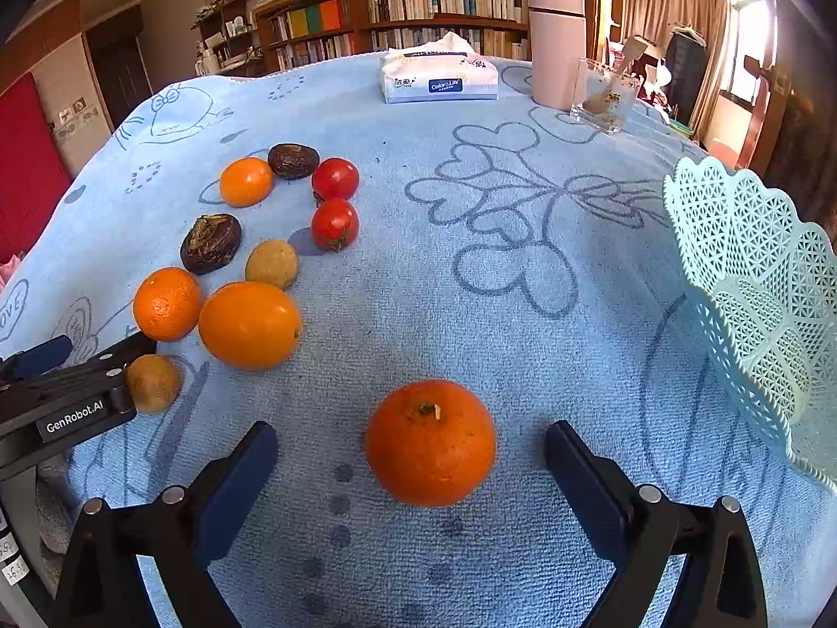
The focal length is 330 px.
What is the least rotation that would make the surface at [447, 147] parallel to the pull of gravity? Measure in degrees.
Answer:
90 degrees.
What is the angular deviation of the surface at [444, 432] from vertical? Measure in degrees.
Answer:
82 degrees.
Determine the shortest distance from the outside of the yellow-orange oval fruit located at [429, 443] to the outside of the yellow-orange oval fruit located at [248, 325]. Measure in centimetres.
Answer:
5 cm.
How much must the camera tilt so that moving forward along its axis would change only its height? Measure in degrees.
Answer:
36 degrees.
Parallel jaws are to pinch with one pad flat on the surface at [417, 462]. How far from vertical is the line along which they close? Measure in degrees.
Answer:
28 degrees.
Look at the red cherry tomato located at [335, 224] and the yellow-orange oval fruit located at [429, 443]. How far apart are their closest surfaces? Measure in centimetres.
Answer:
9 cm.
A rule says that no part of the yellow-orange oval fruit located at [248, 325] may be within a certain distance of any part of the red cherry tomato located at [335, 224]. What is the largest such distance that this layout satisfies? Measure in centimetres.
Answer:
5 cm.
